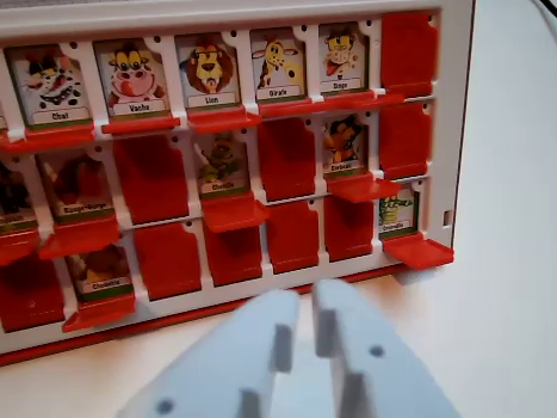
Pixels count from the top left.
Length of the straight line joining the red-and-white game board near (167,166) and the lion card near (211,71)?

Approximately 0.045 m

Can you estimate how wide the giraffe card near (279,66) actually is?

Approximately 0.024 m

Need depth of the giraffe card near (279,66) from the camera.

Approximately 0.186 m

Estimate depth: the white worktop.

Approximately 0.225 m

